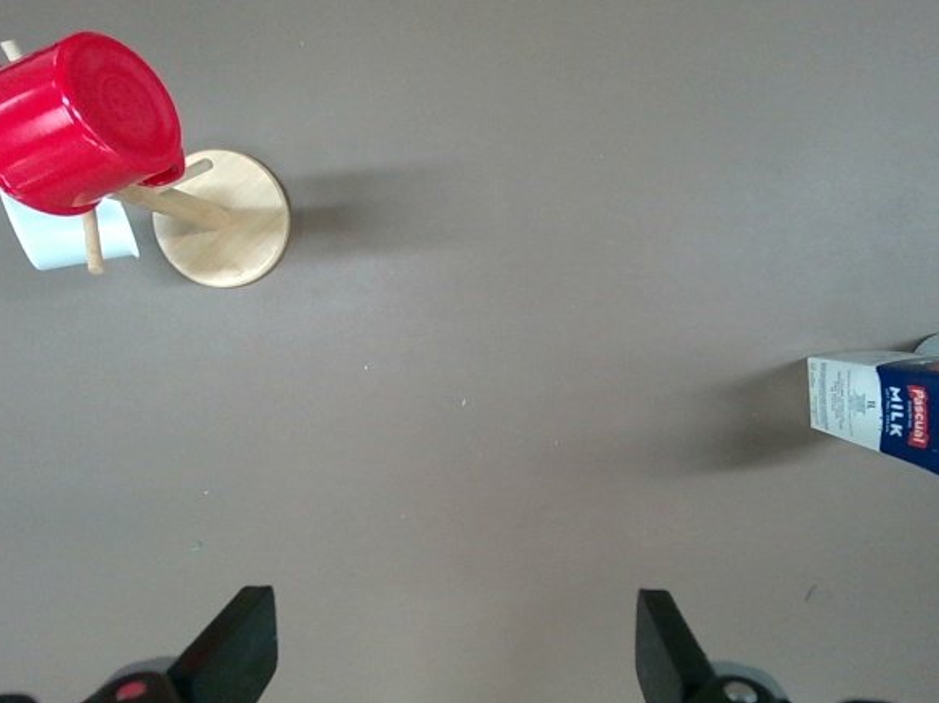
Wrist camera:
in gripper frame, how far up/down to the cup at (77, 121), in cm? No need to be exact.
17 cm up

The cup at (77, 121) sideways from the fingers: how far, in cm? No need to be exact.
18 cm left

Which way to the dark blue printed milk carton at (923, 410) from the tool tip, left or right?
right

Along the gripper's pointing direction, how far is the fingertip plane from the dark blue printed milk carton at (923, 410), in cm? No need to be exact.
29 cm

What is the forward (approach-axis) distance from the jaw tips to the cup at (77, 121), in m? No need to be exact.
0.13 m

